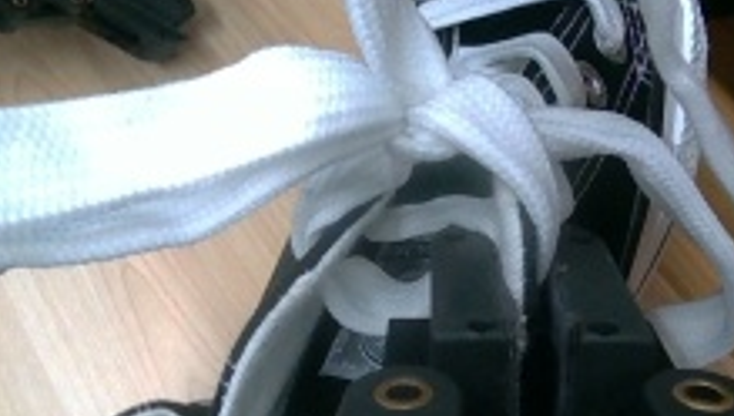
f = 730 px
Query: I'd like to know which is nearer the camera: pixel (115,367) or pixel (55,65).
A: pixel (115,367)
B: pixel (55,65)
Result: A
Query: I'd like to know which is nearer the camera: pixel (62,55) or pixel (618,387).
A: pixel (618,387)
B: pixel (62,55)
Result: A
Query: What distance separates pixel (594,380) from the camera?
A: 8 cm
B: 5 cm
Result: A
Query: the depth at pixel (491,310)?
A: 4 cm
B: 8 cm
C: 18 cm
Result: B
